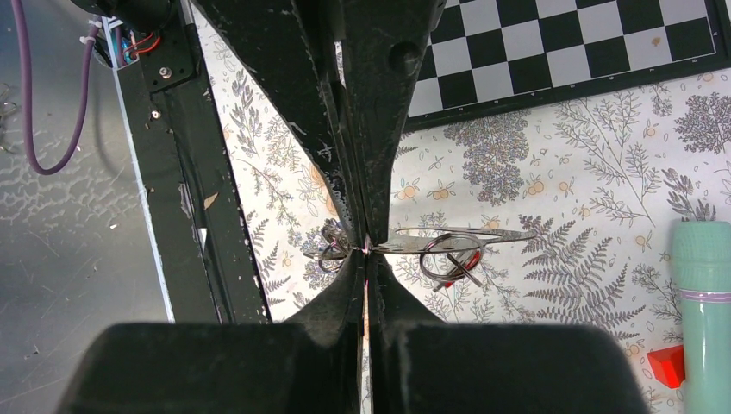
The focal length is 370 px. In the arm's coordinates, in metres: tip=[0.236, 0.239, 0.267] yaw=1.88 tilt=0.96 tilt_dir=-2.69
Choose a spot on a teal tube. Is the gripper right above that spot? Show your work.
Teal tube: at (702, 237)
Where the gripper would land: (417, 244)
Offset right in the image: about 0.250 m
Offset up in the image: about 0.006 m
Image right, in the arm's axes = (cos(yaw), sin(yaw)) = (cos(1.88), sin(1.88)) = (-0.304, 0.953)
Image up, in the arm's axes = (-sin(yaw), cos(yaw)) = (-0.953, -0.304)
Move = offset right * image right + offset up * image up = 0.250 * (-0.304, 0.953) + 0.006 * (-0.953, -0.304) = (-0.082, 0.236) m
Goal = tip + move = (0.236, 0.239) + (-0.082, 0.236) = (0.154, 0.475) m
Distance to move = sqrt((-0.082)^2 + 0.236^2) = 0.250 m
Lined up (within 0.02 m)? 0.250 >= 0.02, so no
